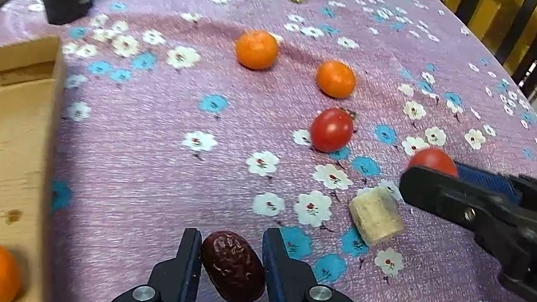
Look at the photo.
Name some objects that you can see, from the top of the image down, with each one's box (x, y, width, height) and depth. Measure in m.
- small orange fruit: [235, 30, 43, 40], 0.233 m
- small orange fruit: [316, 61, 41, 38], 0.226 m
- red cherry tomato: [310, 108, 43, 44], 0.188 m
- red cherry tomato: [408, 147, 51, 30], 0.117 m
- beige cylindrical piece: [349, 187, 55, 60], 0.152 m

